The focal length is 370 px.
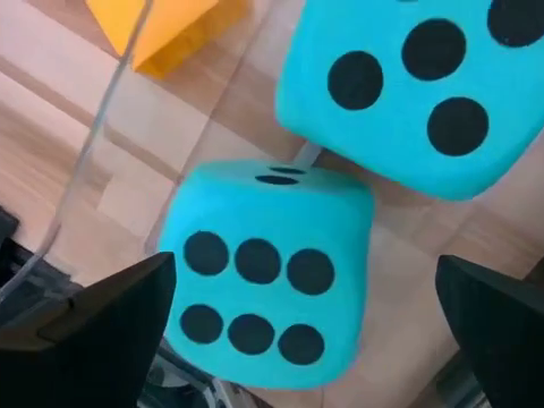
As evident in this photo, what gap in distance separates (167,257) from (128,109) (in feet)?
0.467

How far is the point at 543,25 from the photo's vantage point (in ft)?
0.332

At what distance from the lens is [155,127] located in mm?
213

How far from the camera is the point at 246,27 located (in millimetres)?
192

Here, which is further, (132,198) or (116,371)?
(132,198)

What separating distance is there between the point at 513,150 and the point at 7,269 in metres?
0.297

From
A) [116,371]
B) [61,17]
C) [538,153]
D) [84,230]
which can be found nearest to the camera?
[116,371]

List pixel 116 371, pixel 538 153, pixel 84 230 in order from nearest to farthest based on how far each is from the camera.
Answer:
pixel 116 371
pixel 538 153
pixel 84 230

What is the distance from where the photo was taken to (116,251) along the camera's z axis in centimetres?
23.6

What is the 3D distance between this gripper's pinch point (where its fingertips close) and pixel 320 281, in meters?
0.018

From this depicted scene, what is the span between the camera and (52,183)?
0.233 m

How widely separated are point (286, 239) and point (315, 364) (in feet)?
0.150

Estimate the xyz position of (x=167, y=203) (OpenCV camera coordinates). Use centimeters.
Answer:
(-6.3, 0.0, 22.3)

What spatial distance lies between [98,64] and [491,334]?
0.738ft

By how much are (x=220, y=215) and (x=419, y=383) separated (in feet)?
0.574

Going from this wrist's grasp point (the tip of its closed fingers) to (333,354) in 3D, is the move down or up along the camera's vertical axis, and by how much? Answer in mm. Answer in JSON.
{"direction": "down", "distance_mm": 34}

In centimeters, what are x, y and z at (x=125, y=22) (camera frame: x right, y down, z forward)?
(-6.8, -8.5, 17.1)

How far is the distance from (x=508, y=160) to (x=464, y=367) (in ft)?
0.484

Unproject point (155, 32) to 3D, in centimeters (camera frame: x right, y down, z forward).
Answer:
(-5.4, -8.0, 17.2)

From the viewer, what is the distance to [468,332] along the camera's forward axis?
0.092 m

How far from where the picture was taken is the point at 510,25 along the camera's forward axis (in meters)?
0.103

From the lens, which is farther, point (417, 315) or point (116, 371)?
point (417, 315)

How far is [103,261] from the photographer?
24.0 centimetres

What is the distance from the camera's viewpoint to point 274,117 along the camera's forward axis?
0.656ft

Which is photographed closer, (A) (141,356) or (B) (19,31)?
(A) (141,356)

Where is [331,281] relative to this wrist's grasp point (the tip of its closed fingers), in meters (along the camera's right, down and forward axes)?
(0.009, 0.007, 0.015)

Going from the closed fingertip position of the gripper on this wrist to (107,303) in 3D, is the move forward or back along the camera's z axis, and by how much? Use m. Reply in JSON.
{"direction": "back", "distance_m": 0.037}
